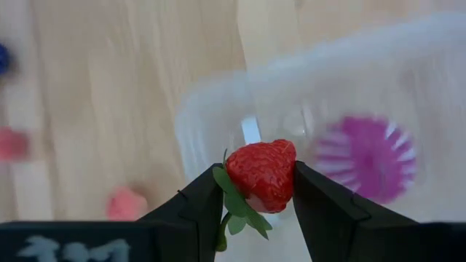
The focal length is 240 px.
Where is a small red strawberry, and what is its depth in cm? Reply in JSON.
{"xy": [261, 162], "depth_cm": 9.5}
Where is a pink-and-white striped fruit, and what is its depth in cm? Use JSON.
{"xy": [365, 149], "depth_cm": 13.1}
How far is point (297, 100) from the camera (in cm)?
17.9
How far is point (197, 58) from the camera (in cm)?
19.3
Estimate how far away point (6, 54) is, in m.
0.222
